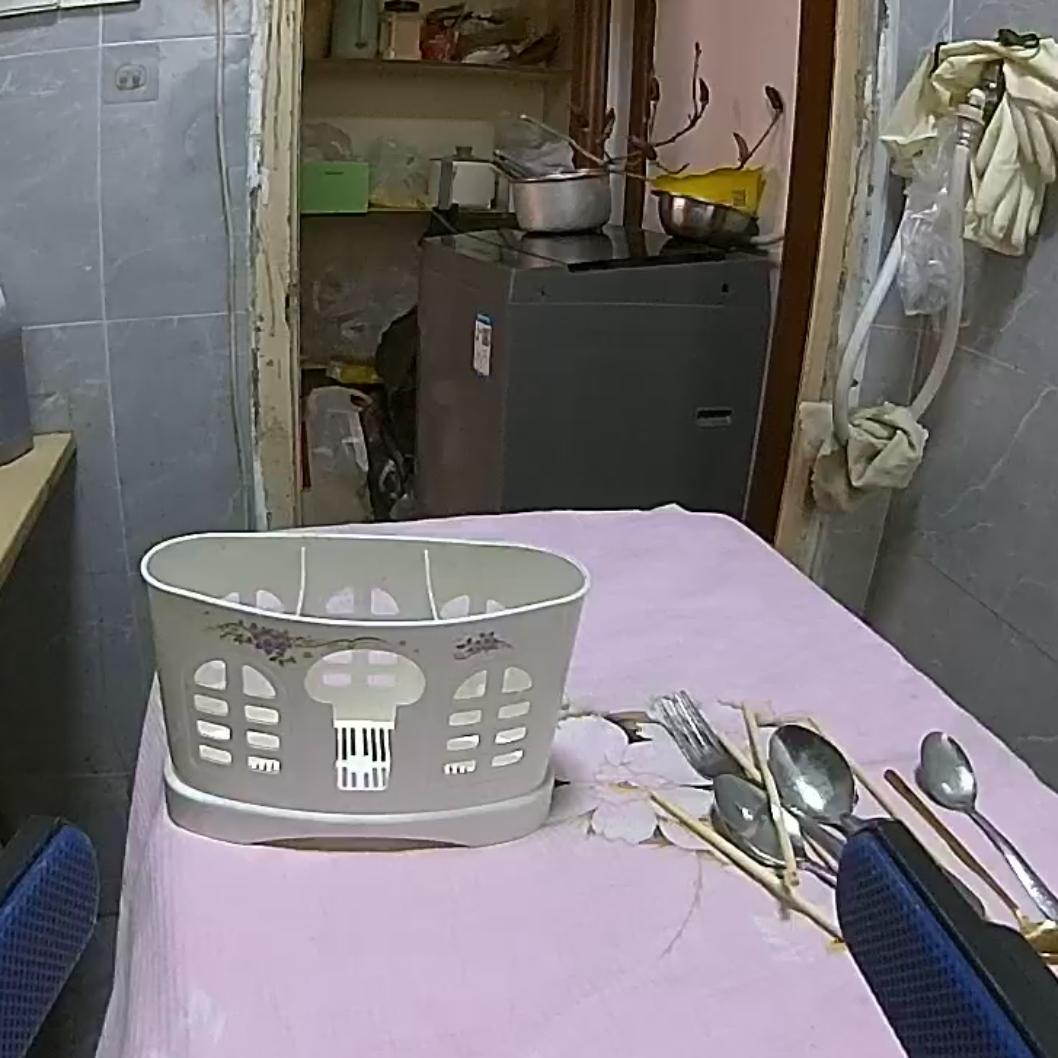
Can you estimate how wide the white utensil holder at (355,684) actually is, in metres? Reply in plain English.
The white utensil holder at (355,684) is approximately 0.174 metres in width.
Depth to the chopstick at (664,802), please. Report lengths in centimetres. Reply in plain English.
The chopstick at (664,802) appears at a camera distance of 42.7 centimetres.
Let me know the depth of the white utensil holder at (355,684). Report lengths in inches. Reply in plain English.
The white utensil holder at (355,684) lies at roughly 14.0 inches from the camera.
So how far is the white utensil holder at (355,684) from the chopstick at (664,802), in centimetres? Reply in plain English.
The Euclidean distance from the white utensil holder at (355,684) to the chopstick at (664,802) measures 17.4 centimetres.
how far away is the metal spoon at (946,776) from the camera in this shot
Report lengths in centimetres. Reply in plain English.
Measured from the camera, the metal spoon at (946,776) is 41.9 centimetres away.
